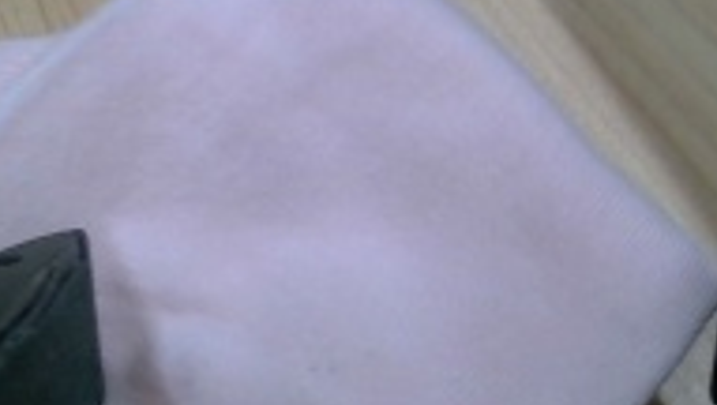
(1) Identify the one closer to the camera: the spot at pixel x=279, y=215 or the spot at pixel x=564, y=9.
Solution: the spot at pixel x=279, y=215
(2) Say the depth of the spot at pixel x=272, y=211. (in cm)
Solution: 9.7 cm
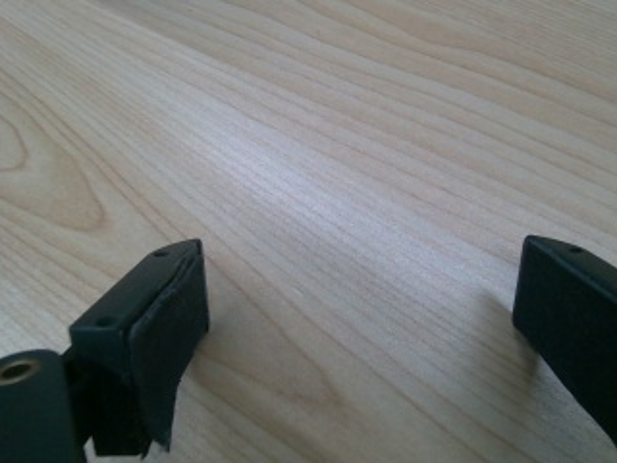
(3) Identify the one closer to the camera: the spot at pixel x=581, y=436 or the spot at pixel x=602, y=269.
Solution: the spot at pixel x=602, y=269
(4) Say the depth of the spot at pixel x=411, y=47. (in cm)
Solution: 15.5 cm
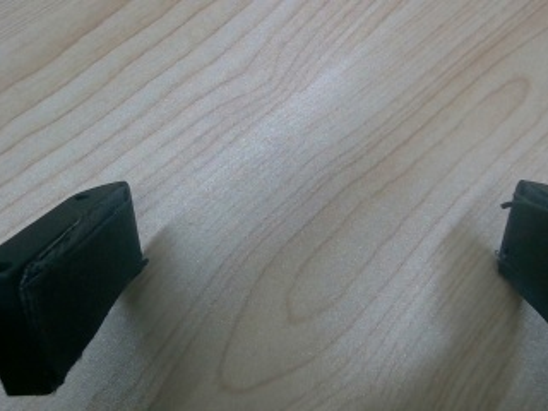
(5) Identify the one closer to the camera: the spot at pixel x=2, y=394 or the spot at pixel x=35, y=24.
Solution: the spot at pixel x=2, y=394
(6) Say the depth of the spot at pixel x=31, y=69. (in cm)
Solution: 12.4 cm
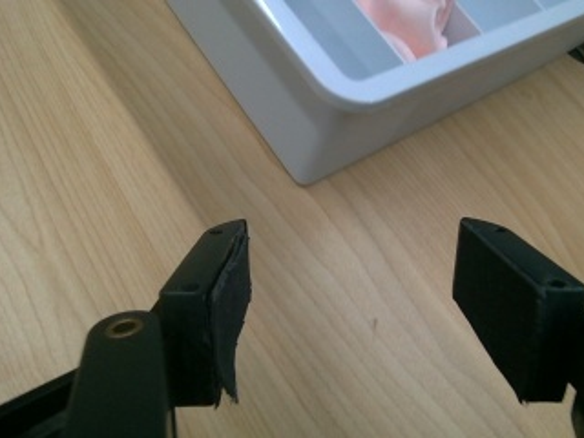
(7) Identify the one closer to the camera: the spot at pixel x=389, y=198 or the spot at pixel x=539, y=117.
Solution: the spot at pixel x=389, y=198
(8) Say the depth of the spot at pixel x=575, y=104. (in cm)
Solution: 27.6 cm
